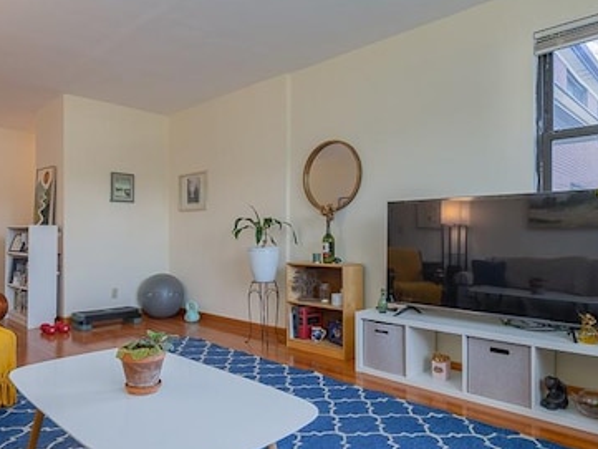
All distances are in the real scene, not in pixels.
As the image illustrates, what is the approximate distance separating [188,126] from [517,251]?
3.79 meters

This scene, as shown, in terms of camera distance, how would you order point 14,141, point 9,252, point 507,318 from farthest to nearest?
point 14,141, point 9,252, point 507,318

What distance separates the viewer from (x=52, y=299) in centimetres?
435

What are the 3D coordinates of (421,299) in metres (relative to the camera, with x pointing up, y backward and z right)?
(-0.51, -3.08, 0.81)

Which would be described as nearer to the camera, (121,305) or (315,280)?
(315,280)

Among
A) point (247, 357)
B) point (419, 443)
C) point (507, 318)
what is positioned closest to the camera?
point (419, 443)

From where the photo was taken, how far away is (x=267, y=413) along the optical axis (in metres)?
1.36

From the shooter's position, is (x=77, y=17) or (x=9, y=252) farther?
(x=9, y=252)

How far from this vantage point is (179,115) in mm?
5260

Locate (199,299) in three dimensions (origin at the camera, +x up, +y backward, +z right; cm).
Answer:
(-85, -493, -114)

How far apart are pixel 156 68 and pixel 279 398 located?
335cm

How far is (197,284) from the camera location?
4959 millimetres

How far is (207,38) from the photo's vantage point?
11.1 ft

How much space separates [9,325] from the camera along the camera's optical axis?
4.34m

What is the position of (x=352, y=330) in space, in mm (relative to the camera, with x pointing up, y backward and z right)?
(-824, -3475, 391)

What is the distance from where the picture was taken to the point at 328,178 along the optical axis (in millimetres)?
3879

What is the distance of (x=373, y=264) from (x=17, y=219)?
5136mm

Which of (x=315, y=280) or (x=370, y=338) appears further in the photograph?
(x=315, y=280)

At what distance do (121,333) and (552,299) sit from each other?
3460 mm

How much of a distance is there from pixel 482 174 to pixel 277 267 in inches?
75.2

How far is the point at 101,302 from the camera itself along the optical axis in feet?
15.5

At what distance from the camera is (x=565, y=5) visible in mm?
2777

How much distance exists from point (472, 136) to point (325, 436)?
212cm
